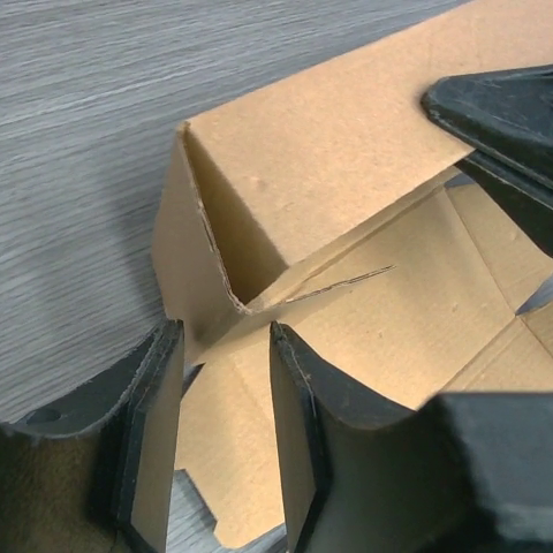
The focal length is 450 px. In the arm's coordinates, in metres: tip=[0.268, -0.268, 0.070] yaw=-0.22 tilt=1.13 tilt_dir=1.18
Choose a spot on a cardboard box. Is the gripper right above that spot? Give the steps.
Cardboard box: at (305, 189)
Where the gripper would land: (225, 334)
Gap right in the image ≈ 0.008 m
Gap up in the image ≈ 0.036 m
Image right, in the arm's axes = (cos(yaw), sin(yaw)) = (cos(-0.22), sin(-0.22)) = (0.976, -0.218)
Image up, in the arm's axes = (-sin(yaw), cos(yaw)) = (0.218, 0.976)
Move = gap right · image right + gap up · image up = 0.008 · (0.976, -0.218) + 0.036 · (0.218, 0.976) = (0.016, 0.033) m
New position = tip + move = (0.268, -0.268) + (0.016, 0.033) = (0.284, -0.235) m
Distance to move = √(0.016² + 0.033²) = 0.037 m
Lined up (within 0.02 m)? 0.037 ≥ 0.02, so no
